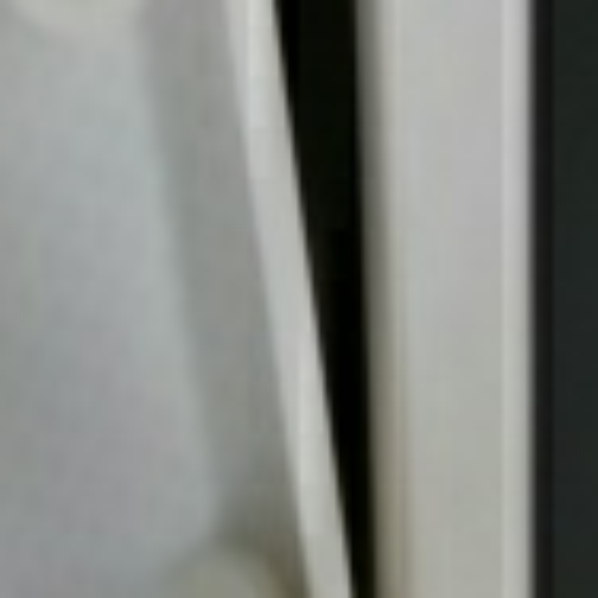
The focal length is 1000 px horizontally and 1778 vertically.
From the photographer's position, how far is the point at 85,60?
0.583 ft

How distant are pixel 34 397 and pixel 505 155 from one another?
9.0cm

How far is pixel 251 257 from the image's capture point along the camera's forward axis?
0.19 meters

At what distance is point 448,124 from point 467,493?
38 mm

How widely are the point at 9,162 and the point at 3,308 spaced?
1.7 centimetres

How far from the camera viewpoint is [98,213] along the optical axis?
0.18 metres

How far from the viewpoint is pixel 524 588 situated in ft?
0.61

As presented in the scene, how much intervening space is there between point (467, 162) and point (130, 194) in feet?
0.20

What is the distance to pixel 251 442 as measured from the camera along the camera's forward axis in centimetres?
20.1

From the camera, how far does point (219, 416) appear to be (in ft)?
0.65

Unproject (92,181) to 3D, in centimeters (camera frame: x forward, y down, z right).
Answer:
(18.3, -1.2, -3.8)

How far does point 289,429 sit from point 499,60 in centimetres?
6.2

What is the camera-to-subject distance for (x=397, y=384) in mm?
174

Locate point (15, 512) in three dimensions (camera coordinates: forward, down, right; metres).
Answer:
(0.196, 0.024, -0.056)

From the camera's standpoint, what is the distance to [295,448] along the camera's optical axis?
20.1 cm

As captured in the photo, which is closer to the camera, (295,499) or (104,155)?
(104,155)

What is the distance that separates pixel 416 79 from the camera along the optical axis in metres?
0.16

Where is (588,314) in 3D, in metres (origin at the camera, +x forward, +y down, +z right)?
(0.209, 0.002, 0.056)

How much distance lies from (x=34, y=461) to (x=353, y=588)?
6.7cm
